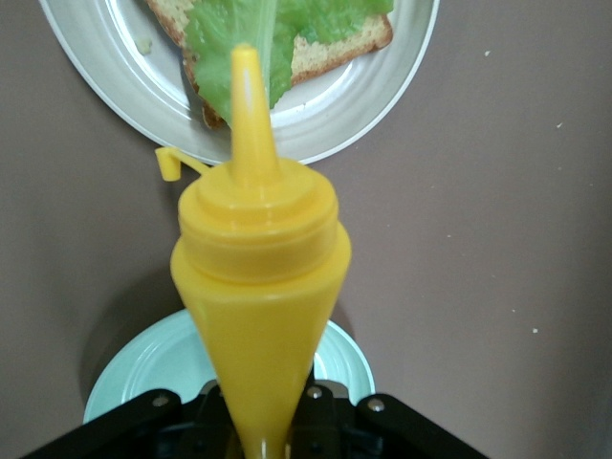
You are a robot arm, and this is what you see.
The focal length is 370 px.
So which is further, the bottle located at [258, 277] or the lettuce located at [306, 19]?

The lettuce.

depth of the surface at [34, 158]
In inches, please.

8.1 in.

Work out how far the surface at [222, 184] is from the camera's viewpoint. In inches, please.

4.4 in.

